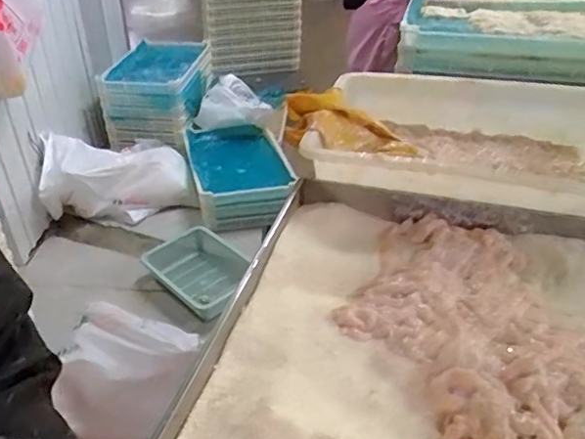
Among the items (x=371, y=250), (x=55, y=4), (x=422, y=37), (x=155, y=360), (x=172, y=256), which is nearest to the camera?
(x=371, y=250)

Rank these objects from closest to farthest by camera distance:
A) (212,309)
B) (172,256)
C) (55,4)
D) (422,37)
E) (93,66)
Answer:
(422,37)
(212,309)
(172,256)
(55,4)
(93,66)

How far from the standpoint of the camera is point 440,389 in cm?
61.3

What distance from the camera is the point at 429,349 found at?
649mm

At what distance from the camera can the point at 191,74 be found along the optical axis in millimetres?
2633

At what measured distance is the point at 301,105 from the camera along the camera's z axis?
994mm

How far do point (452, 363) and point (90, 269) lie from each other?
165.8 cm

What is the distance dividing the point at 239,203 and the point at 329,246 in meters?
1.293

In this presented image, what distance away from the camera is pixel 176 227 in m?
2.153

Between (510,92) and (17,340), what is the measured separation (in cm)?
98.8

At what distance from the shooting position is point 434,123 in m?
1.123

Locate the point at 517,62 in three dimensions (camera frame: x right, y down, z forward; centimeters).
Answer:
(57.5, -40.3, 149.7)

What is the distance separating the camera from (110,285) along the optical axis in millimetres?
1957

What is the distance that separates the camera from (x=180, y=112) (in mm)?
2463

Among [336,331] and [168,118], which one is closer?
[336,331]

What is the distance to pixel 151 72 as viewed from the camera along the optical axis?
101.37 inches

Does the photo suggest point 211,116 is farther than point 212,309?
Yes

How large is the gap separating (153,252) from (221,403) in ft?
5.081

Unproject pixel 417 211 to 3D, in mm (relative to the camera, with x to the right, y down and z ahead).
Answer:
(192, -11, 877)

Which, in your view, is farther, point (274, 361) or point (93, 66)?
point (93, 66)

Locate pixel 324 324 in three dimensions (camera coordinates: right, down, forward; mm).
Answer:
(39, 133, 698)

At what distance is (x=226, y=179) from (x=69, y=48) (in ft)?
3.101

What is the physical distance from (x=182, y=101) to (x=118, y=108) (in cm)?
28.8
